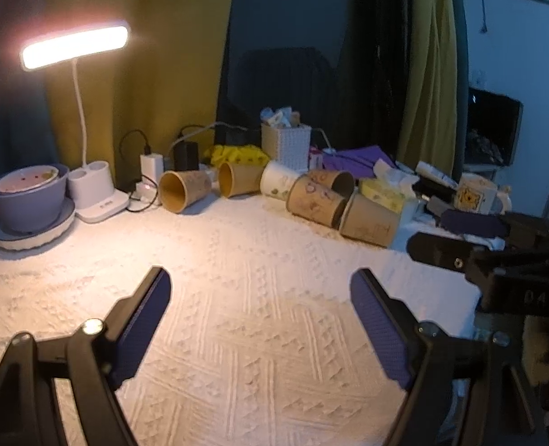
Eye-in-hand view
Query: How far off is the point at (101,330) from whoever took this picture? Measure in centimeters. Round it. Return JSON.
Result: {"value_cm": 7}
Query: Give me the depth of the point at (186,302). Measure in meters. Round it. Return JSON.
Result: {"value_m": 0.29}
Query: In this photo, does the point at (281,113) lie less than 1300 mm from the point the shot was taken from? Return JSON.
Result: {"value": true}
